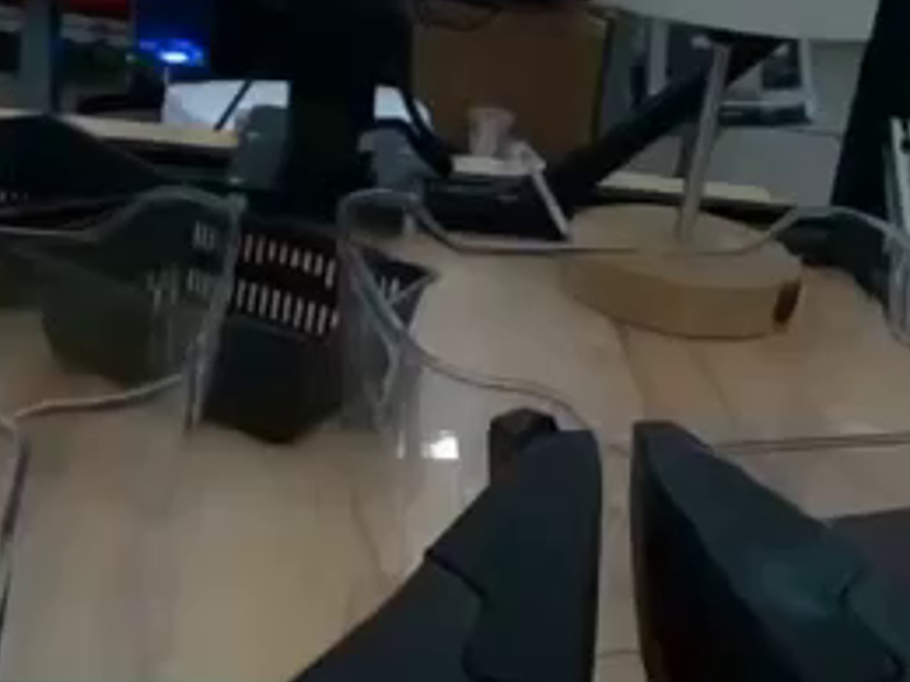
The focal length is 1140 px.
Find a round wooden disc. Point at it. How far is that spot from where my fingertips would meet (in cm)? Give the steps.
Where the fingertips would meet: at (632, 486), depth ≈ 11.0 cm
Round wooden disc: at (684, 295), depth ≈ 63.8 cm
Ahead = object depth - fingertip depth = 63.8 - 11.0 = 52.8 cm
Right of the fingertips ≈ 7.8 cm
Down from the fingertips ≈ -1.5 cm
Distance = √(ahead² + right² + down²) = √(52.8² + 7.8² + (-1.5)²) = 53.4 cm
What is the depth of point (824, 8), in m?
0.596
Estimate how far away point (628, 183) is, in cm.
80.8
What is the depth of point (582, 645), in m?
0.066
